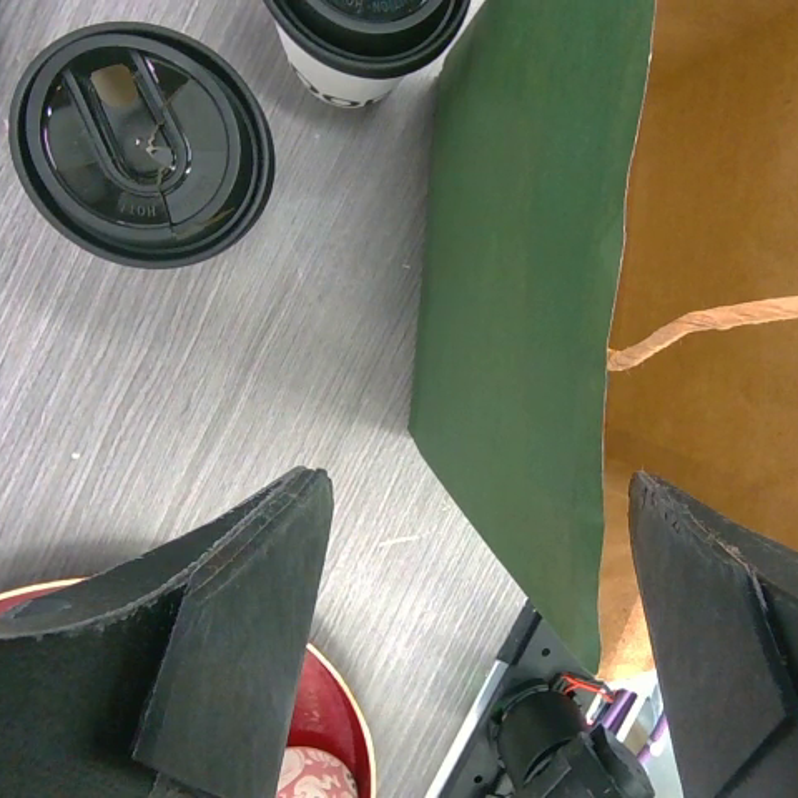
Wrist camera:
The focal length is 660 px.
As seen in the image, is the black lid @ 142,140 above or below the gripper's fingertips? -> above
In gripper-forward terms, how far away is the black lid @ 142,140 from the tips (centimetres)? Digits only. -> 14.2
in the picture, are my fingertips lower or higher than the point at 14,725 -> higher
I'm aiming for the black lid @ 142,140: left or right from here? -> left
